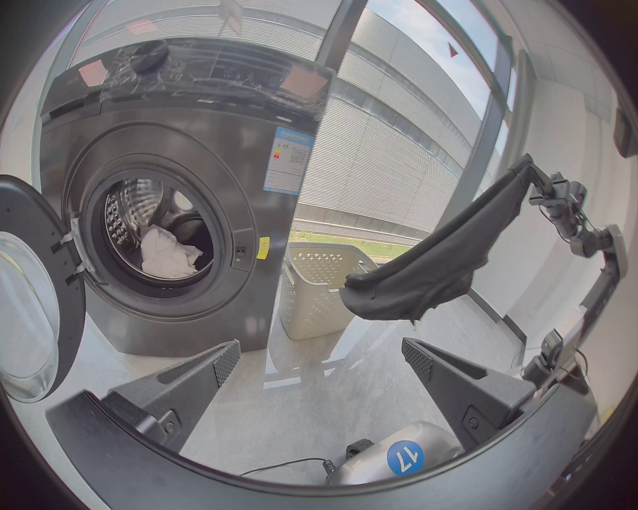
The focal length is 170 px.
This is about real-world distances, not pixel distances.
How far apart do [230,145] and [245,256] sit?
222 millimetres

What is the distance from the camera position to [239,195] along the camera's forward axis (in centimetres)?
28.5

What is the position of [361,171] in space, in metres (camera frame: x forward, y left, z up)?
(0.887, -0.236, 0.458)

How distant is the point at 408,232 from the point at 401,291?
1108mm

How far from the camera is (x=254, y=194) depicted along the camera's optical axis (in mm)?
290

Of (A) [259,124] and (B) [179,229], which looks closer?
(A) [259,124]

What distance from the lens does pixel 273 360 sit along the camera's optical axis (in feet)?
1.98

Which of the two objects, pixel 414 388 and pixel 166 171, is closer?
pixel 166 171

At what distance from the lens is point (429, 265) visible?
1.046 ft

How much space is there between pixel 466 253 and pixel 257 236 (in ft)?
1.35

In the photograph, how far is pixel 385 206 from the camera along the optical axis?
1079mm

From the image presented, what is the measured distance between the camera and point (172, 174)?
21.8 centimetres

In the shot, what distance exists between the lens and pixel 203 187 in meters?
0.25

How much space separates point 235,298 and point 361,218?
87.9 centimetres

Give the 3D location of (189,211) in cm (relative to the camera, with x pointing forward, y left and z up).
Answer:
(49.1, 43.4, 14.5)

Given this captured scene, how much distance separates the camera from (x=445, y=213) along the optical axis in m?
1.38

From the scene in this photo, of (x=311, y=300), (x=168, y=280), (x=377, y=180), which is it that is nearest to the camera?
(x=168, y=280)

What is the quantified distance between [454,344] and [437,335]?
15.3 cm

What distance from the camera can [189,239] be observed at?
545 mm

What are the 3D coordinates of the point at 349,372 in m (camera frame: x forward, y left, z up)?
(0.639, -0.129, -0.499)

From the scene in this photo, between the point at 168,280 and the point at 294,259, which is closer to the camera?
the point at 168,280

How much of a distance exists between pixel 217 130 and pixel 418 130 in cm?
118.3

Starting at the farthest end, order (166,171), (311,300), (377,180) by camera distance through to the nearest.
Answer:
1. (377,180)
2. (311,300)
3. (166,171)
